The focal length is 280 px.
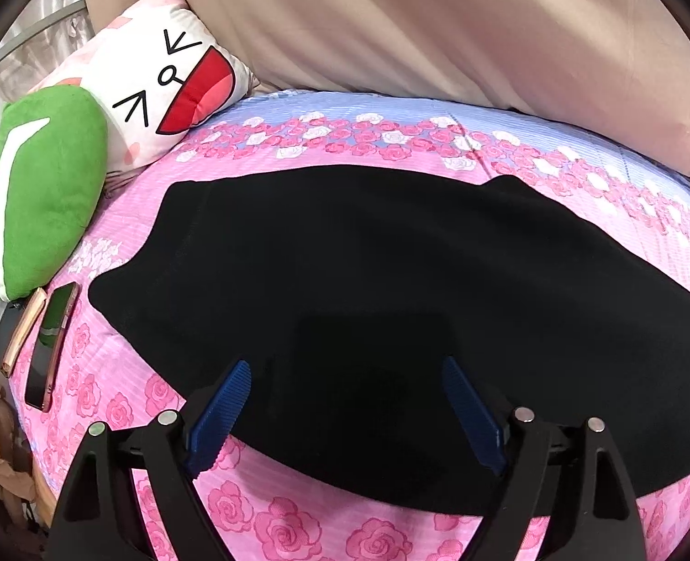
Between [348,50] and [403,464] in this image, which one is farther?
[348,50]

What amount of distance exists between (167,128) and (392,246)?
450 mm

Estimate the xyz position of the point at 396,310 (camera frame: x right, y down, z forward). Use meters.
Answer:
(0.029, 0.017, 0.156)

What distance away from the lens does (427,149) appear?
0.921ft

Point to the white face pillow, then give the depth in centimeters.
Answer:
(164, 80), 29.9 centimeters

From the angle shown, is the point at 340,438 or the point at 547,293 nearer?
the point at 340,438

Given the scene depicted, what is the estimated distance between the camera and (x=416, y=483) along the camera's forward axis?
106mm

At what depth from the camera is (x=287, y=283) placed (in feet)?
0.567

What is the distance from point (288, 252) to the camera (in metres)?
0.184

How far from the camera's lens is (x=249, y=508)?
0.354 ft

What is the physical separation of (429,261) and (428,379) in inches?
2.85

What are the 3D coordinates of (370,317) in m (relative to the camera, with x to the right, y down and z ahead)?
(0.014, 0.020, 0.156)

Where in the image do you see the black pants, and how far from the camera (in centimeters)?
[369, 281], 16.7 centimeters

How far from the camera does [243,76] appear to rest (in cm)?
40.7

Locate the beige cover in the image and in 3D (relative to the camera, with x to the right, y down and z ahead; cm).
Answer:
(415, 44), at (9.9, -33.2, 28.1)

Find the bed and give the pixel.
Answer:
(301, 528)

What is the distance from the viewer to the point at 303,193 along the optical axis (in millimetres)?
209

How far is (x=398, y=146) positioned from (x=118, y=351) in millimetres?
345

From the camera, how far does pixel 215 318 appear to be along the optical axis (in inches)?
6.49

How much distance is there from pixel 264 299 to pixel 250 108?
0.441 meters

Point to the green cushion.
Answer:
(40, 190)

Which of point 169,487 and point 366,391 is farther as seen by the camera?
point 366,391
